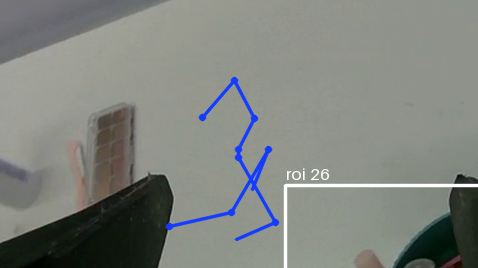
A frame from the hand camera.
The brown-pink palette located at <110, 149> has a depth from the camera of 52 centimetres.
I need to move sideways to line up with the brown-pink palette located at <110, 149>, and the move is 22 centimetres left.
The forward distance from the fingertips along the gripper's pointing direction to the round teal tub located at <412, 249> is 5 centimetres.
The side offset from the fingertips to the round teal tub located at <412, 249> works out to 6 centimetres right.
